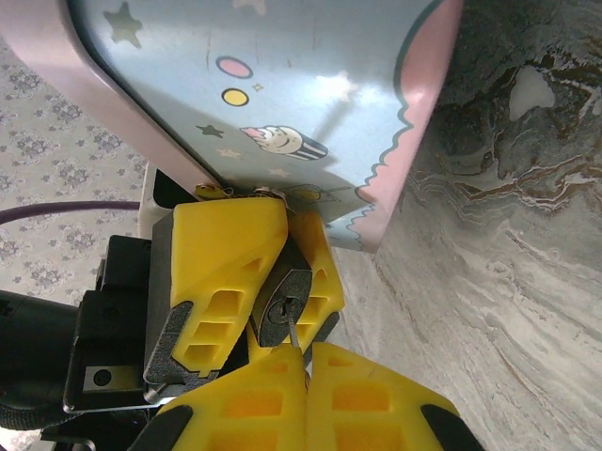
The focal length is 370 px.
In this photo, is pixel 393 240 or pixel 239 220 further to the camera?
pixel 393 240

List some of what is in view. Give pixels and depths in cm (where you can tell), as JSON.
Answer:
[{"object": "pale blue cartoon tin", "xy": [283, 76]}, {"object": "padlock", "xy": [283, 303], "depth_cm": 10.9}, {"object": "key", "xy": [293, 333], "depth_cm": 11.5}]

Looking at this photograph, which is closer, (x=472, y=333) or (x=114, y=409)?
(x=114, y=409)

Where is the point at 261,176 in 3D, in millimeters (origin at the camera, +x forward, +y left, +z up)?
(106, 12, 14)

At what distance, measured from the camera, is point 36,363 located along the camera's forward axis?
17.3 cm

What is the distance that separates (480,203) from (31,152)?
0.744 m

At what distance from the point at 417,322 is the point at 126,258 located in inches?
7.45

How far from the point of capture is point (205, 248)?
10.7 cm

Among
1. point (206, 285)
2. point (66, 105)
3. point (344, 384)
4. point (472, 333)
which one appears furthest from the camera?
point (66, 105)

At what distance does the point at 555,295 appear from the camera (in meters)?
0.129

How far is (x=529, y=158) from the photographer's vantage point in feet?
0.440

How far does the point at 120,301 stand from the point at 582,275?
0.167 meters

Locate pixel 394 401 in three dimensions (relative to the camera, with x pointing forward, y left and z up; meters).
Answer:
(0.064, -0.016, -0.031)

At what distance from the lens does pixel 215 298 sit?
108mm

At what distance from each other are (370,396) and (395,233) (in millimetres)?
213

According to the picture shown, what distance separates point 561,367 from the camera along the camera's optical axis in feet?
0.424

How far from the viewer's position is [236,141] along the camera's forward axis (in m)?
0.089

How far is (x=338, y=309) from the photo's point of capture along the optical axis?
0.130 meters
